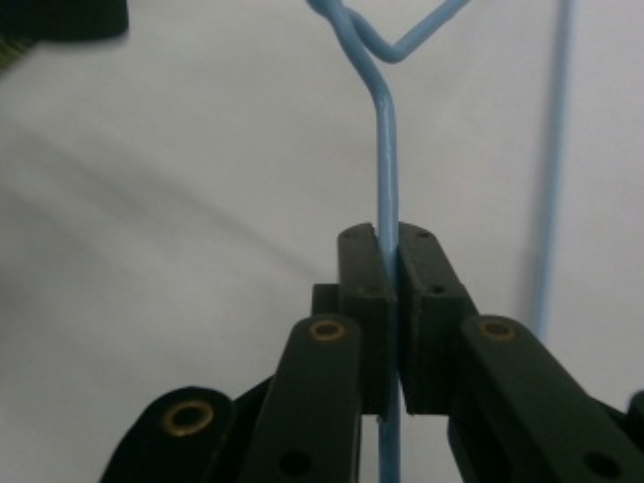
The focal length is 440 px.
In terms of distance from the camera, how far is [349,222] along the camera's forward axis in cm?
18.0

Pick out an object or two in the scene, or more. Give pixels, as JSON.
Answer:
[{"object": "blue hanger", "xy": [383, 151]}]

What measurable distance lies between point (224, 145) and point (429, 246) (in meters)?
0.135

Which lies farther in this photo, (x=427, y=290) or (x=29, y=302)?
(x=29, y=302)

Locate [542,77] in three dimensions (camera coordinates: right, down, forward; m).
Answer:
(0.103, -0.077, 0.199)

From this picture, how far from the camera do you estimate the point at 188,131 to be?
0.677 feet

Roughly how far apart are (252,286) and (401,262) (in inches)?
3.79

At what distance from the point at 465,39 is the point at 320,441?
21.7cm

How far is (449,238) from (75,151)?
0.572 feet

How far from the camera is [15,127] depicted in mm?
217

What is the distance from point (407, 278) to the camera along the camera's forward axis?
3.27 inches

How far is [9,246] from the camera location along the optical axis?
192mm

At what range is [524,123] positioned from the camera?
0.190 metres

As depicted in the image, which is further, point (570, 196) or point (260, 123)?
point (260, 123)

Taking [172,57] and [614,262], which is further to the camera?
[172,57]

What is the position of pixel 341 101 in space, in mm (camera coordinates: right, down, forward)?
(9, -66, 205)

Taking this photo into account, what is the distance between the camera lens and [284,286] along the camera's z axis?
0.566ft

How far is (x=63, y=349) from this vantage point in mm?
171
